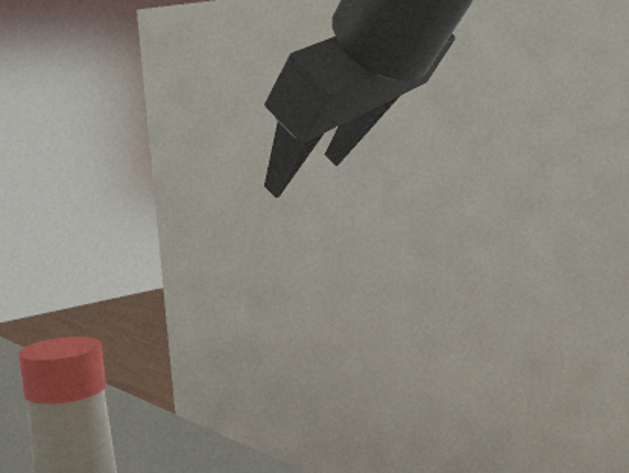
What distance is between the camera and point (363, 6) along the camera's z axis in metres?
0.579

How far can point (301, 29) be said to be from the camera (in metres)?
1.426

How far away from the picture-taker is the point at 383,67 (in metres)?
0.594

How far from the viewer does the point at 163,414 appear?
118.4 centimetres

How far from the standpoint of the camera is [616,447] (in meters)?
1.104

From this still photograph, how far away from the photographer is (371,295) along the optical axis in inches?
55.04
